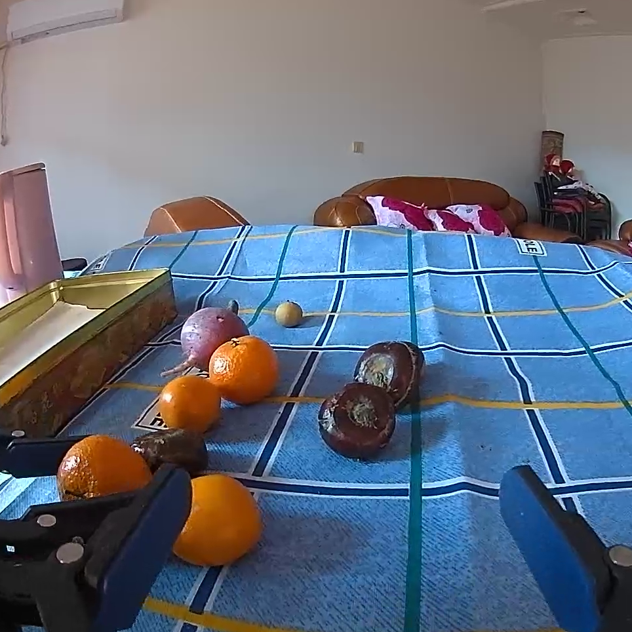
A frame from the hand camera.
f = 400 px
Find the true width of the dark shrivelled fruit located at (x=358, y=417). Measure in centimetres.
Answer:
3.9
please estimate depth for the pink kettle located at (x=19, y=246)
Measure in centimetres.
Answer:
42.1
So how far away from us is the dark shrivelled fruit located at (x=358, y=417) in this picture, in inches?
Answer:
7.9
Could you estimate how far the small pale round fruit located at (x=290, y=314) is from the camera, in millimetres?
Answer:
367
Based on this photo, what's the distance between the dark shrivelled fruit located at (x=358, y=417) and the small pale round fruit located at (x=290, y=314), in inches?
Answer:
7.4
